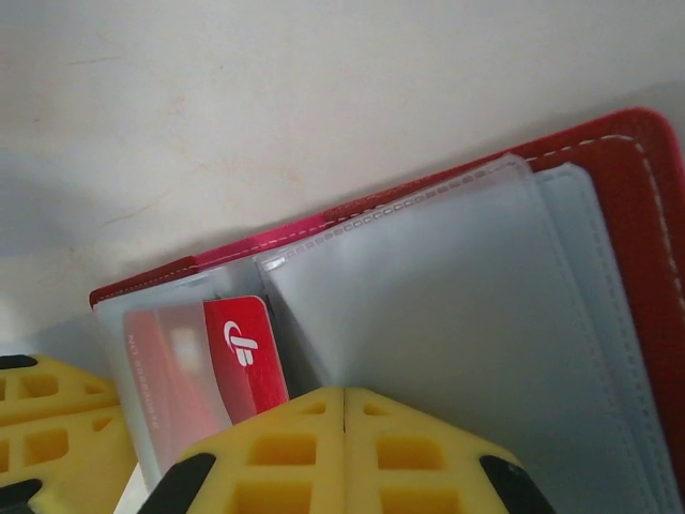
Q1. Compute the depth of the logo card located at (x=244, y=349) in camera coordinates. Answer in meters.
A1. 0.093 m

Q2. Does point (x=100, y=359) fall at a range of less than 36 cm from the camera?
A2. yes

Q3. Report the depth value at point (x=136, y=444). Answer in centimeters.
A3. 12.6 cm

